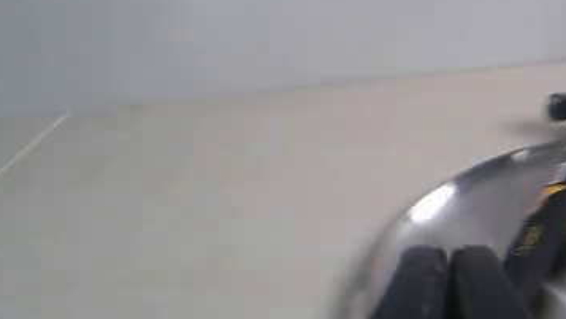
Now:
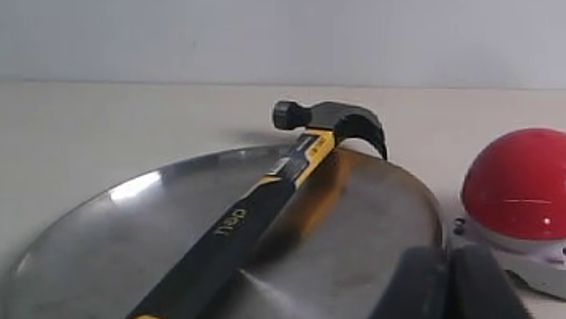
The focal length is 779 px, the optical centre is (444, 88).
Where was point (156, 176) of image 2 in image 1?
[451, 188]
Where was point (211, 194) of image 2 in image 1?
[502, 199]
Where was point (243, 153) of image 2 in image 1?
[525, 153]
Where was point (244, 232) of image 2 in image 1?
[543, 249]
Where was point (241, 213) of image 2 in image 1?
[539, 230]
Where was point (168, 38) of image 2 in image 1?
[432, 37]
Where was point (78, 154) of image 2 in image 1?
[379, 163]
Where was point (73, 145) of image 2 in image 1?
[373, 153]
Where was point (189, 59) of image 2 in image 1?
[453, 52]
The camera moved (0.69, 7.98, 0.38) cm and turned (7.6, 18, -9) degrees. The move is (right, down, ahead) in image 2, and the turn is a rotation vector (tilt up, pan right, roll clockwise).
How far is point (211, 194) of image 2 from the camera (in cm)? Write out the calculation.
Same point in image 1: (502, 199)
Lens distortion: small
With the camera's turn undone = (502, 199) rotated by (-7.6, -18, 9) degrees = (224, 301)
Parallax in y = 301 - 194 = 107 px
Pixels from centre = 301 - 88 = 213 px
Depth = (focal length * move down - pixels from centre * move ahead) / parallax = (779 * 7.98 - 213 * 0.38) / 107 = (6216.42 - 80.94) / 107 = 6135.48 / 107 = 57.3 cm
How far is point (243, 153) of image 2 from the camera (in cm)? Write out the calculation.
Same point in image 1: (525, 153)
Lens distortion: small
With the camera's turn undone = (525, 153) rotated by (-7.6, -18, 9) degrees = (257, 254)
Parallax in y = 254 - 153 = 101 px
Pixels from centre = 254 - 88 = 166 px
Depth = (focal length * move down - pixels from centre * move ahead) / parallax = (779 * 7.98 - 166 * 0.38) / 101 = (6216.42 - 63.08) / 101 = 6153.34 / 101 = 60.9 cm
